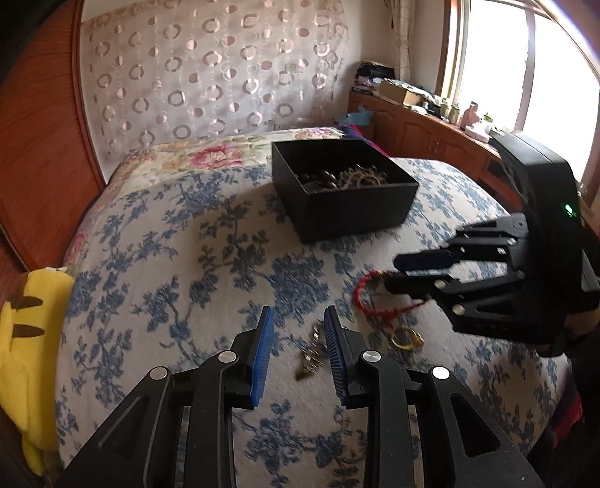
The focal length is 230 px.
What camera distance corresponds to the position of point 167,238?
217 mm

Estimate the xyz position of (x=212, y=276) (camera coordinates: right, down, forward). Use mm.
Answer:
(-75, 18, 188)

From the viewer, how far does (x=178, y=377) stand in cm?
6.9

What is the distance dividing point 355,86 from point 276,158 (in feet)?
7.398

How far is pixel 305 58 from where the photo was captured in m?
1.476

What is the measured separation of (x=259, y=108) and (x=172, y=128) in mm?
793

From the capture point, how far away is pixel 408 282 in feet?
0.529

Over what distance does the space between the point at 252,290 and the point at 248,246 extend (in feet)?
0.165

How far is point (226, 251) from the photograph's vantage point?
8.21 inches

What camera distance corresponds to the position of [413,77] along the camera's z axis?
1.469m

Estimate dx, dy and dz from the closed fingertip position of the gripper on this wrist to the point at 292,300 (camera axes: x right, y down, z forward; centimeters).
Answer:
(-0.5, 0.0, 4.7)

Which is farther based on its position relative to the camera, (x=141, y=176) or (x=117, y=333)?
(x=141, y=176)

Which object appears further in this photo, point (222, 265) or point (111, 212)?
point (111, 212)

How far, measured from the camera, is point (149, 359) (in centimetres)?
13.1

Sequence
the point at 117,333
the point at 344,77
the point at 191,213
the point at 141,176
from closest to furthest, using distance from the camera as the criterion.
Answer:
the point at 117,333 < the point at 191,213 < the point at 141,176 < the point at 344,77

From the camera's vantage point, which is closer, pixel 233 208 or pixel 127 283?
pixel 127 283

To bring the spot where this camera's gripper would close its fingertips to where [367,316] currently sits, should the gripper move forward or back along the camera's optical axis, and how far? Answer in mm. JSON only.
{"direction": "forward", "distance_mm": 38}

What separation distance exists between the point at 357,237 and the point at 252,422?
0.189 m

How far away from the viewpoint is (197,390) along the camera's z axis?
61 millimetres

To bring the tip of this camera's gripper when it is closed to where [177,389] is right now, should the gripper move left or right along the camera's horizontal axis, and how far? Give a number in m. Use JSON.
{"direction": "left", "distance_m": 0.043}

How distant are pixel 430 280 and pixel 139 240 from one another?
0.286 metres

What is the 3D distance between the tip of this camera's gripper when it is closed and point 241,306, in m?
0.060

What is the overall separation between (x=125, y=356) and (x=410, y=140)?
6.077 ft

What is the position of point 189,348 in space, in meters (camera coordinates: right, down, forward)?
(-0.079, 0.066, 0.143)

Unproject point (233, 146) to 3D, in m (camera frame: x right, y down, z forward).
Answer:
(-0.356, -0.591, 1.115)

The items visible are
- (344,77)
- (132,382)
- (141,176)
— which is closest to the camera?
(132,382)

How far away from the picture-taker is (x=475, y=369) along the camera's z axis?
132 millimetres
